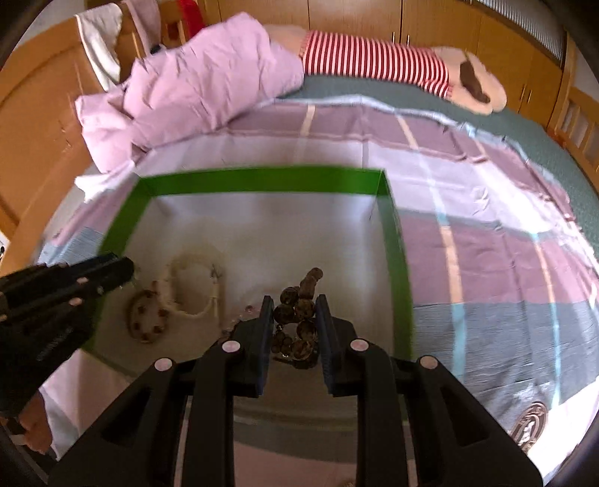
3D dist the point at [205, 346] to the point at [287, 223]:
15.5 centimeters.
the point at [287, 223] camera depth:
25.6 centimeters.
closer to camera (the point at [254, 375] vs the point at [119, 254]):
The point at [254, 375].
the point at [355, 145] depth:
35.0 centimeters.
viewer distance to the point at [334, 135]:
37.1 centimeters.
